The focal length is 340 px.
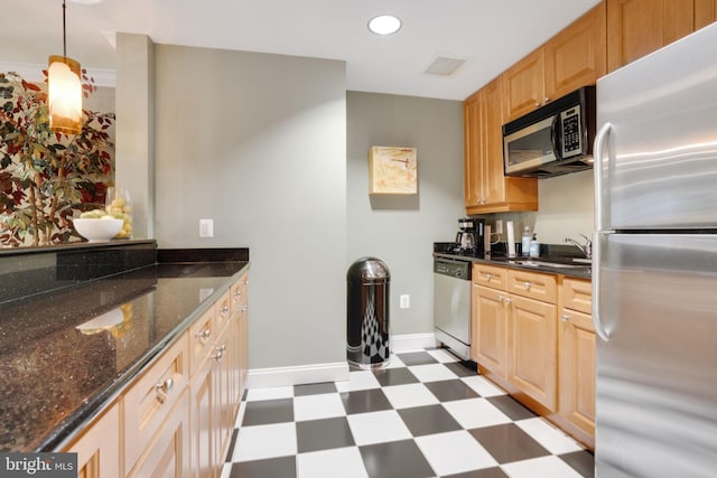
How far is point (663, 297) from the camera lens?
3.48ft

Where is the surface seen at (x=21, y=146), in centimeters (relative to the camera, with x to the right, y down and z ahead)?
(-237, -65, 238)

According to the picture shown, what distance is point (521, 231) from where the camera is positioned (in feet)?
9.75

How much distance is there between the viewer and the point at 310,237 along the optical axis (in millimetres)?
2449

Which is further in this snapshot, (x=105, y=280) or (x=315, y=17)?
(x=315, y=17)

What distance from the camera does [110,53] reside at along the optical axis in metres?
2.42

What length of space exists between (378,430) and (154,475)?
139 cm

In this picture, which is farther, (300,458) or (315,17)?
(315,17)

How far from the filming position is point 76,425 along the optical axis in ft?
1.37

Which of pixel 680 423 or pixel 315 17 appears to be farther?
pixel 315 17

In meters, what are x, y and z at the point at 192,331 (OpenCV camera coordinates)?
(-0.49, 0.27, 1.00)

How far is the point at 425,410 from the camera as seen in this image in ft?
6.79

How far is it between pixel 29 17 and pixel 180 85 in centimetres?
84

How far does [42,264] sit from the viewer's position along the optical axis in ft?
4.13

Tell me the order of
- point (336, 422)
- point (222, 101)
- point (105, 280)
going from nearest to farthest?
point (105, 280), point (336, 422), point (222, 101)

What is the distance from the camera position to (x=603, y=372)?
4.17 feet

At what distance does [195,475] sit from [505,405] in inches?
72.5

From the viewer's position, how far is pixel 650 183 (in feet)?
3.62

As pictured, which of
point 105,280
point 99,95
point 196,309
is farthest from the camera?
point 99,95

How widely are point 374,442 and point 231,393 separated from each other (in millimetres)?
771

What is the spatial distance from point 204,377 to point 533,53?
2.76m

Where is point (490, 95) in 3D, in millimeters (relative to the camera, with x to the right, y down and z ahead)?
(1116, -1215, 2867)

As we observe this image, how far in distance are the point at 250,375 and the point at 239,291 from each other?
760 mm
